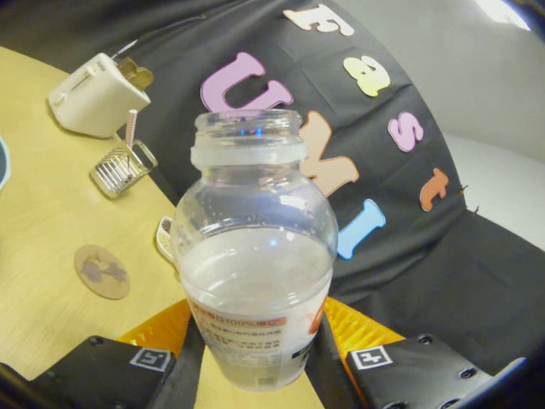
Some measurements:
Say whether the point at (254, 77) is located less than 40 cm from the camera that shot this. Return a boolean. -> False
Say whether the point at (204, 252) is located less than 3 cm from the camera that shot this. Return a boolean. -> False
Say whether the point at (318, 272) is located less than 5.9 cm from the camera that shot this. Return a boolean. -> False
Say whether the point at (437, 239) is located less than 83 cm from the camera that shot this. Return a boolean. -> False
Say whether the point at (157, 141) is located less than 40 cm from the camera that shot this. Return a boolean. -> False
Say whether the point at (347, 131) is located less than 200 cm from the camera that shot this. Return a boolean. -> True
